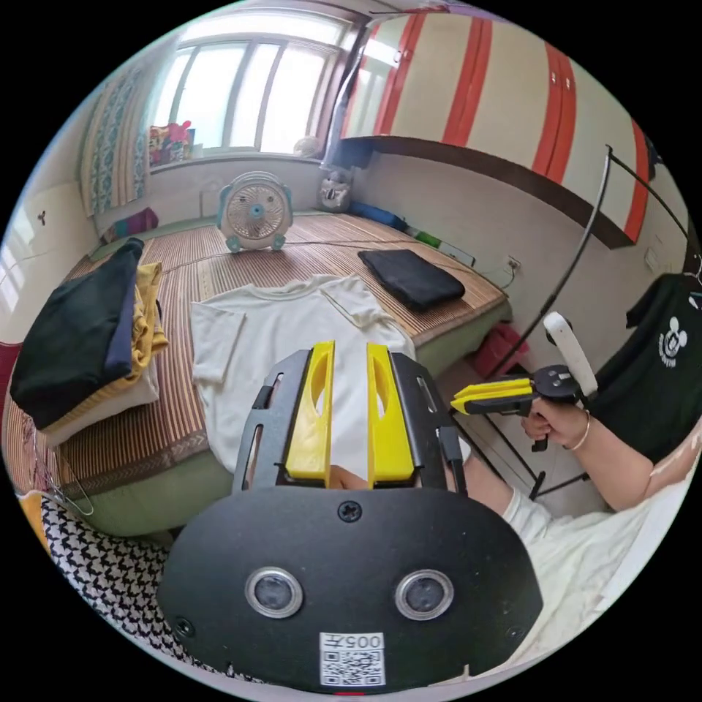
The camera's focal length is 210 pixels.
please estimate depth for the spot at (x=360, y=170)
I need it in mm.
Roughly 1492 mm from the viewpoint.
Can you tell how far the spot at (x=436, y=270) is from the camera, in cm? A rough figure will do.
75 cm.
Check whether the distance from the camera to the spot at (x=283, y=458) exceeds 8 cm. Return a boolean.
False
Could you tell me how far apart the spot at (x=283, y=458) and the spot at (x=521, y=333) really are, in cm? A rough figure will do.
They're about 159 cm apart.
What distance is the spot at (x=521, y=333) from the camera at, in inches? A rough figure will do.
Close to 44 in.
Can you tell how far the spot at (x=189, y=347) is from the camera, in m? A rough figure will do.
I'd say 0.34 m.
